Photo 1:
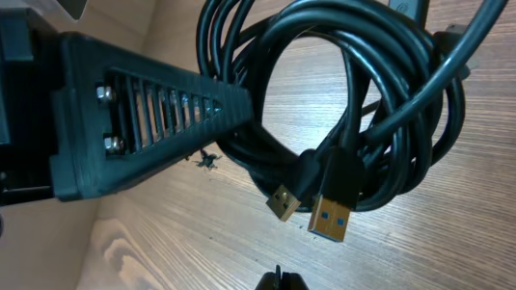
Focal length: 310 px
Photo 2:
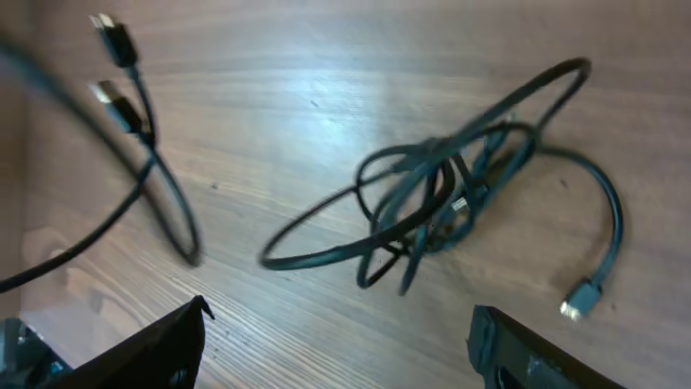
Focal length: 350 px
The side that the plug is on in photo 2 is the right.
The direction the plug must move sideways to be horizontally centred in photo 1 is left.
